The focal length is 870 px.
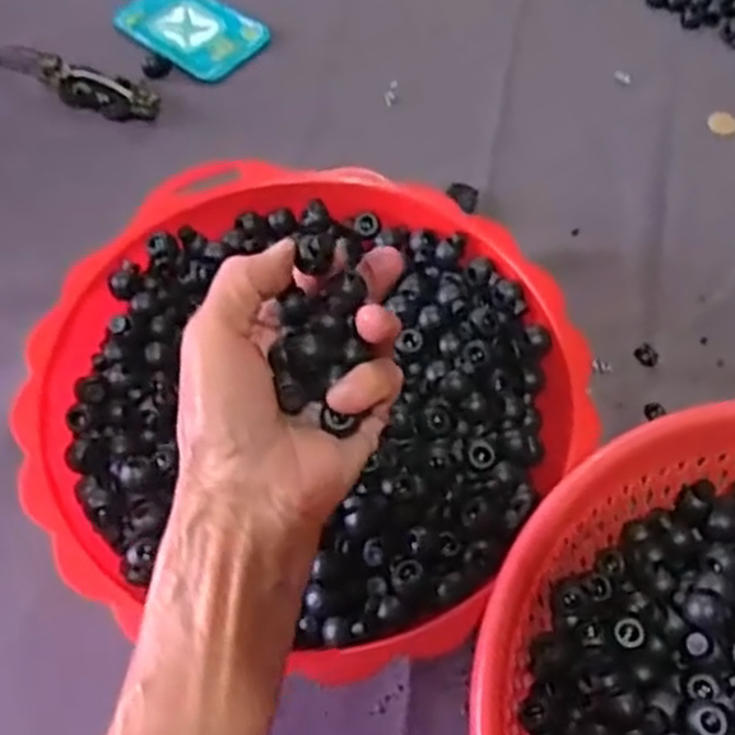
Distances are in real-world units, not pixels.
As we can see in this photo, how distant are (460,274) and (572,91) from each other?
22.3 cm

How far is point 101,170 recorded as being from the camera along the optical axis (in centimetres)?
54.2

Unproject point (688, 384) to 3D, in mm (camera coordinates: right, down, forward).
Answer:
(175, 9, 472)

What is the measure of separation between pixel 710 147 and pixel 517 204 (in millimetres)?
138

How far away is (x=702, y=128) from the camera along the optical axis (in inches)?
22.43

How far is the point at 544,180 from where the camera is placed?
0.548 metres

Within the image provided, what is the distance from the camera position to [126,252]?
0.423 metres

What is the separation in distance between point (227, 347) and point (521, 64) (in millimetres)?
379

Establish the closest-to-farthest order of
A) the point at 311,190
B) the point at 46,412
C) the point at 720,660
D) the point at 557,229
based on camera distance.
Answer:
the point at 720,660
the point at 46,412
the point at 311,190
the point at 557,229

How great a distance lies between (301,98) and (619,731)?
0.425m

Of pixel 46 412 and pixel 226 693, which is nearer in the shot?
pixel 226 693

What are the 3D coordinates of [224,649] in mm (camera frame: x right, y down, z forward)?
(-46, 91, 282)

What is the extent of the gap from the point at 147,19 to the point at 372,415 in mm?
396

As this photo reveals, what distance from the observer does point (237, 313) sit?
0.319 metres

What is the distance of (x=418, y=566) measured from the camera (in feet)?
1.158

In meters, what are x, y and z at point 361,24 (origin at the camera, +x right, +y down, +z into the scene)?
(-0.004, -0.240, 0.615)

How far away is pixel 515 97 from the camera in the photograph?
1.909 ft

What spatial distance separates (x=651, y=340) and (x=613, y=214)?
9.1 centimetres

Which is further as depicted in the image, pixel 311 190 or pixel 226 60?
pixel 226 60

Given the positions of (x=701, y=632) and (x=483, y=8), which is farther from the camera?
(x=483, y=8)

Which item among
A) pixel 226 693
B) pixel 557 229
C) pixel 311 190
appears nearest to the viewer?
pixel 226 693

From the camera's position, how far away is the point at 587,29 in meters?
0.616

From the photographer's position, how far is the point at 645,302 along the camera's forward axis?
0.501m
